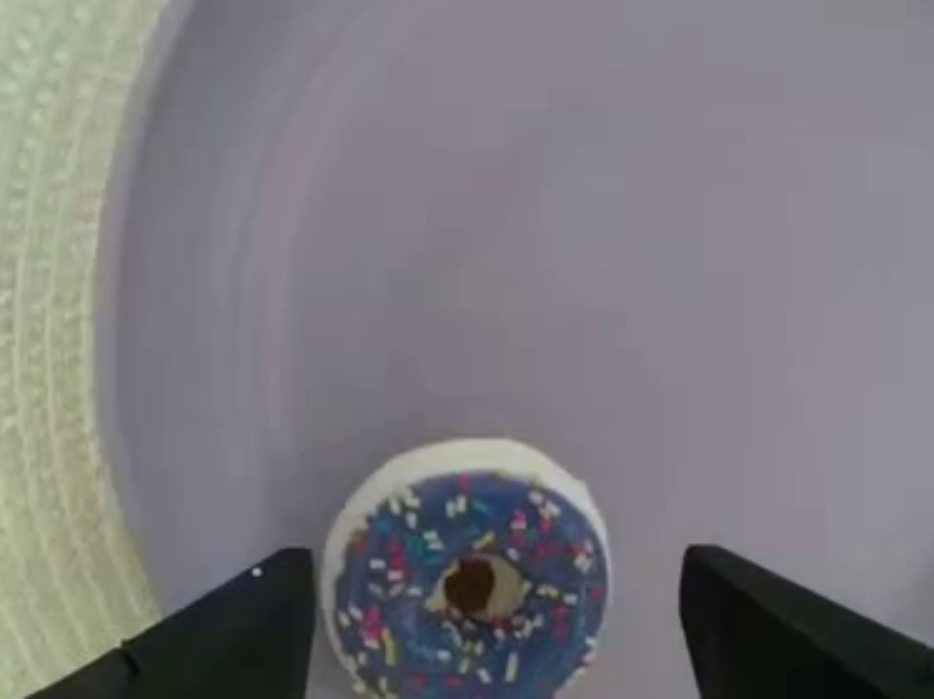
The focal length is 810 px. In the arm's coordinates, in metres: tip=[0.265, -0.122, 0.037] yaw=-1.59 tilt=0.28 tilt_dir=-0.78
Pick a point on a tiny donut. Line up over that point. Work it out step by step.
Tiny donut: pixel (467, 582)
Where the gripper would land: (474, 553)
Gap right in the image ~ -0.001 m
Gap up in the image ~ -0.005 m
Image right, in the arm's axes = (cos(yaw), sin(yaw)) = (cos(-1.59), sin(-1.59)) = (-0.019, -1.000)
Image up, in the arm's axes = (-sin(yaw), cos(yaw)) = (1.000, -0.019)
Move = gap right * image right + gap up * image up = -0.001 * (-0.019, -1.000) + (-0.005) * (1.000, -0.019) = (-0.005, 0.001) m
New position = tip + move = (0.265, -0.122) + (-0.005, 0.001) = (0.260, -0.121) m
Distance to move = sqrt((-0.005)**2 + 0.001**2) = 0.005 m
Lined up before moving (within 0.02 m)? 0.005 < 0.02, so yes
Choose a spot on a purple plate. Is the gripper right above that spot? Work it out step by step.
Purple plate: pixel (754, 264)
Where the gripper would land: (474, 553)
Gap right in the image ~ 0.053 m
Gap up in the image ~ 0.046 m
Image right, in the arm's axes = (cos(yaw), sin(yaw)) = (cos(-1.59), sin(-1.59)) = (-0.019, -1.000)
Image up, in the arm's axes = (-sin(yaw), cos(yaw)) = (1.000, -0.019)
Move = gap right * image right + gap up * image up = 0.053 * (-0.019, -1.000) + 0.046 * (1.000, -0.019) = (0.045, -0.054) m
New position = tip + move = (0.265, -0.122) + (0.045, -0.054) = (0.310, -0.176) m
Distance to move = sqrt(0.045**2 + (-0.054)**2) = 0.070 m
Lined up (within 0.02 m)? 0.070 >= 0.02, so no
